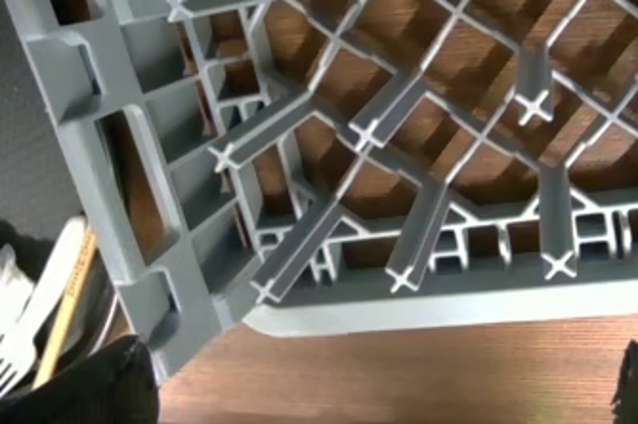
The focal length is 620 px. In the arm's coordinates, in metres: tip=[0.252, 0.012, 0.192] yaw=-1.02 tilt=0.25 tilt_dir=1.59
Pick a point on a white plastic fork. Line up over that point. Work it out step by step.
White plastic fork: at (8, 365)
Where the gripper would land: (486, 91)
Offset right in the image ≈ -0.305 m
Offset up in the image ≈ -0.202 m
Image right, in the arm's axes = (cos(yaw), sin(yaw)) = (cos(-1.02), sin(-1.02)) = (0.523, -0.852)
Image up, in the arm's axes = (-sin(yaw), cos(yaw)) = (0.852, 0.523)
Move = offset right × image right + offset up × image up = -0.305 × (0.523, -0.852) + (-0.202) × (0.852, 0.523) = (-0.332, 0.154) m
New position = tip + move = (0.252, 0.012) + (-0.332, 0.154) = (-0.080, 0.166) m
Length of the move = √((-0.332)² + 0.154²) = 0.366 m
Lined up before moving (within 0.02 m)? 0.366 ≥ 0.02, so no
